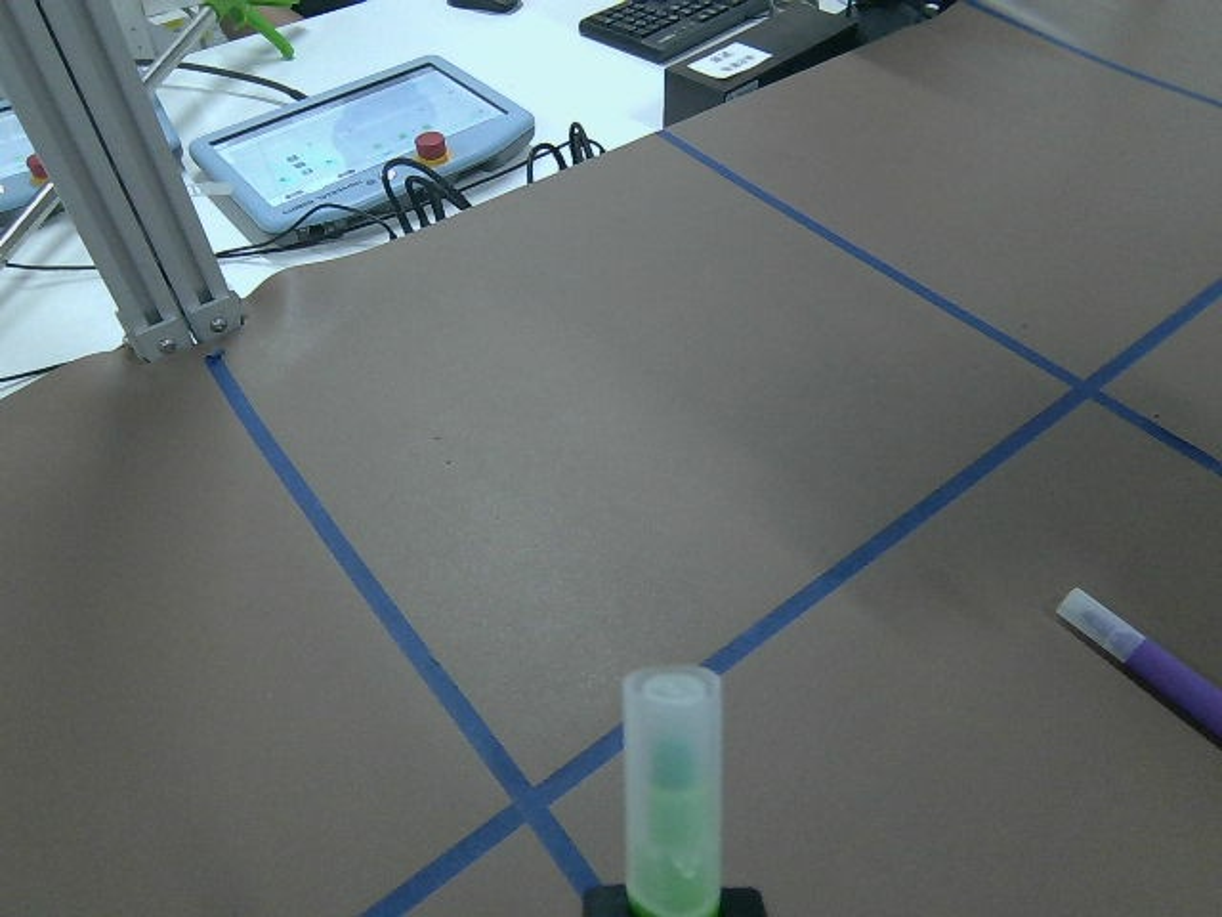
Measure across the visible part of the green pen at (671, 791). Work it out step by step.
Real size ≈ 1.6 cm
Edges: (627, 791), (720, 791)
Apparent size = 720 - 627 = 93 px
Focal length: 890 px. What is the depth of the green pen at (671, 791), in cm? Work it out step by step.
Distance from the camera = focal length × real size / apparent size = 890 × 1.6 / 93 = 15.3 cm
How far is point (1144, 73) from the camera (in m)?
0.789
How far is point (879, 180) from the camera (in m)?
0.680
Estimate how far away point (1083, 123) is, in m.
0.733
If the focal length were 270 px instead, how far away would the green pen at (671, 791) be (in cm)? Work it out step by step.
Distance from the camera = focal length × real size / apparent size = 270 × 1.6 / 93 = 4.6 cm
